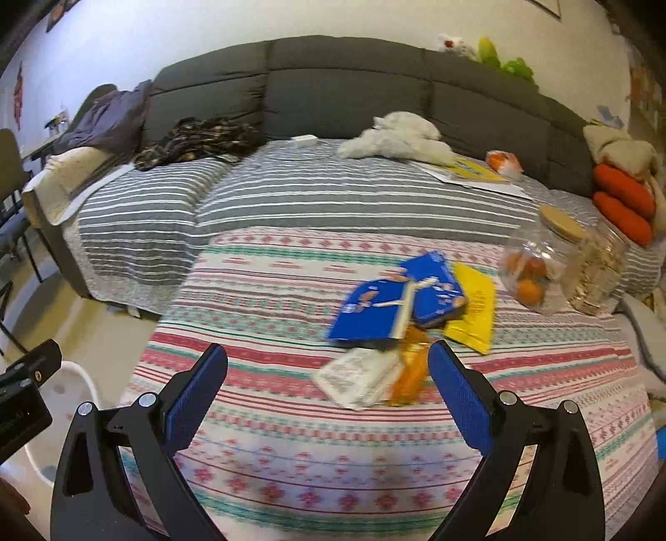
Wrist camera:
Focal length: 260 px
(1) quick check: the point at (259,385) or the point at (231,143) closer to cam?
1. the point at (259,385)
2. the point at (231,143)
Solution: 1
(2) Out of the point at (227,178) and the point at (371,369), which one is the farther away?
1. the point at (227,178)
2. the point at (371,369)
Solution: 1
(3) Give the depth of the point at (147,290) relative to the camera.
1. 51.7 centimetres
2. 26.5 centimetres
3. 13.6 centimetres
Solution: 1
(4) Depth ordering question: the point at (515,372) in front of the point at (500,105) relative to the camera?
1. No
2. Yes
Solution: 2
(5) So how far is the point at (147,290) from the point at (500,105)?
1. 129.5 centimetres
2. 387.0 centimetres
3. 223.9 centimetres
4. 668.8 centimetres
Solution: 1
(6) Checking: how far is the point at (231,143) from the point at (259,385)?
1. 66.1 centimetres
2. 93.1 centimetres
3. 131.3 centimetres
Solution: 1
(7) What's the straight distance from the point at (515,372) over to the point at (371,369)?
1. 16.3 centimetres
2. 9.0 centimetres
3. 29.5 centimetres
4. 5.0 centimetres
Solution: 1
